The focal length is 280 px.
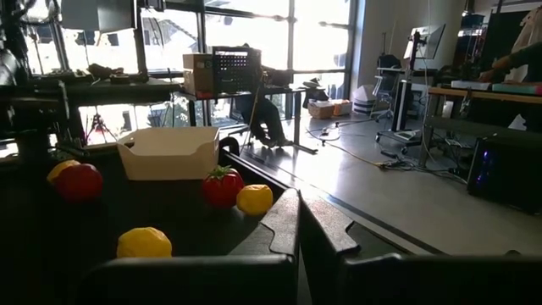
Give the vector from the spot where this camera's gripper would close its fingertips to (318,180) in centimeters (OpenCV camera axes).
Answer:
(40.3, 23.5, 252.4)

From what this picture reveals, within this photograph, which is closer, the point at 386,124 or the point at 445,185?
the point at 445,185

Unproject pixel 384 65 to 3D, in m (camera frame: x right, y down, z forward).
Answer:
(1.824, -1.466, 4.563)

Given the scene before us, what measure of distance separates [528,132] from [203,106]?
339.7 centimetres

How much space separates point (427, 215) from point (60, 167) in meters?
2.22

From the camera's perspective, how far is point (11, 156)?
603 mm

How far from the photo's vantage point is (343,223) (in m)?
0.07

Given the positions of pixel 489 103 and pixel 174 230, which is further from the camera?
pixel 489 103

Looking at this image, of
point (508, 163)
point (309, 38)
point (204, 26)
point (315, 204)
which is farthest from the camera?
point (309, 38)

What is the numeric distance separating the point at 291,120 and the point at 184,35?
6.135 ft

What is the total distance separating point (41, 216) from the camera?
41.7cm

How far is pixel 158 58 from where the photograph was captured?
3.28m

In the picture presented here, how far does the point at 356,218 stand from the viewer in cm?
201.2

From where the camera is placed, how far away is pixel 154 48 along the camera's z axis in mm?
3237

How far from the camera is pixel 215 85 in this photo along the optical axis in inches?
95.91

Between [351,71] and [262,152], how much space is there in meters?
2.93

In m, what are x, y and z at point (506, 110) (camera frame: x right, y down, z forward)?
(2.059, -0.383, 2.417)

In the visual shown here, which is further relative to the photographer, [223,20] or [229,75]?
[223,20]

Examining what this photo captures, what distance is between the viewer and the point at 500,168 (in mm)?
2221

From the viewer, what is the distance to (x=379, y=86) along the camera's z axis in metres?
4.77

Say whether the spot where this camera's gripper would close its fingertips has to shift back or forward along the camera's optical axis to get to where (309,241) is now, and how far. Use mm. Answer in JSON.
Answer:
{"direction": "back", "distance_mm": 24}

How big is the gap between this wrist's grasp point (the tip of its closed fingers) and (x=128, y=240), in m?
0.28

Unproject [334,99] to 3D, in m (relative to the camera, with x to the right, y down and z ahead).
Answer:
(1.127, -1.040, 5.297)

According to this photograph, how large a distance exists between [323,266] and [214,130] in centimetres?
61.1

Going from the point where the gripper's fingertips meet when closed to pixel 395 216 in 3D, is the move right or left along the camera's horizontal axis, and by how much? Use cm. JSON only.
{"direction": "right", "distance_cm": 88.5}

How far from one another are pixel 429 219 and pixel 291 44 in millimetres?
3381

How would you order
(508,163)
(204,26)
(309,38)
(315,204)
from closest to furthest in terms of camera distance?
(315,204) < (508,163) < (204,26) < (309,38)
